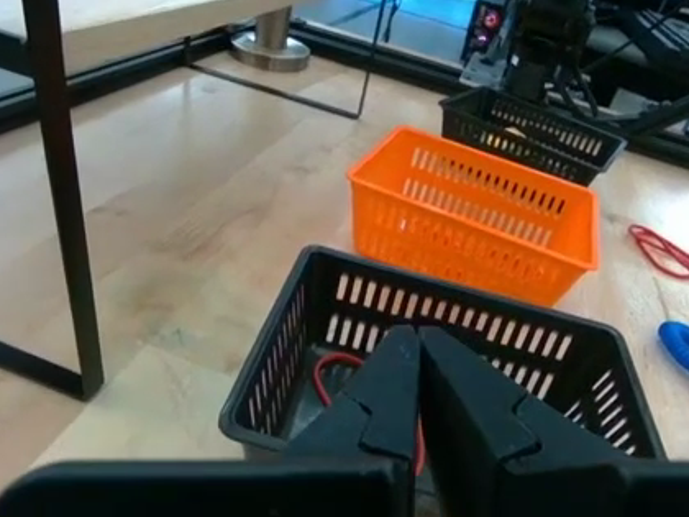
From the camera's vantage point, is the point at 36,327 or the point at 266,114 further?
the point at 266,114

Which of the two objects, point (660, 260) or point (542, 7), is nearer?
point (660, 260)

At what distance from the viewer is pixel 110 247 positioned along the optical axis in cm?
31.7

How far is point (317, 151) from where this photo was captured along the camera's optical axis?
47.6 cm

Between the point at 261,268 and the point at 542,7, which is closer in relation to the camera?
the point at 261,268

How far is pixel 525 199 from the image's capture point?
1.263 feet

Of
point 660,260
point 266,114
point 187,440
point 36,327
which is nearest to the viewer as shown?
point 187,440

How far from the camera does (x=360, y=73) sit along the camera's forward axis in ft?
2.254

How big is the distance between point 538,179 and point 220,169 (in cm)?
23.9

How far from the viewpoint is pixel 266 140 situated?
18.70 inches

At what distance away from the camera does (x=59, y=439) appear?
21.5 centimetres

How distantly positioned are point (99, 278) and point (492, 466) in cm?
27.7

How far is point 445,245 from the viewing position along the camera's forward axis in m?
0.314

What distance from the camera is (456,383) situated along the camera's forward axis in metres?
0.078

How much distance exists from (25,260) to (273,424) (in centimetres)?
17.7

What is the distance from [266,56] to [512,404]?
24.28 inches

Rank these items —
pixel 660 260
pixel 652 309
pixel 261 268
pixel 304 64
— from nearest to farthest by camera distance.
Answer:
pixel 261 268 → pixel 652 309 → pixel 660 260 → pixel 304 64

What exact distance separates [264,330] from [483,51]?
71.7 centimetres

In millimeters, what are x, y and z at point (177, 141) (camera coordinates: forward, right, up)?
(440, -136, 96)

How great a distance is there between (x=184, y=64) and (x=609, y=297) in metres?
0.487

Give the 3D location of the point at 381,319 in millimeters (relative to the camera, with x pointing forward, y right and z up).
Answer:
(262, 18, -30)

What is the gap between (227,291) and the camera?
305mm

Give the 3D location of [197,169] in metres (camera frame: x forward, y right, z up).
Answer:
(0.409, -0.112, 0.068)
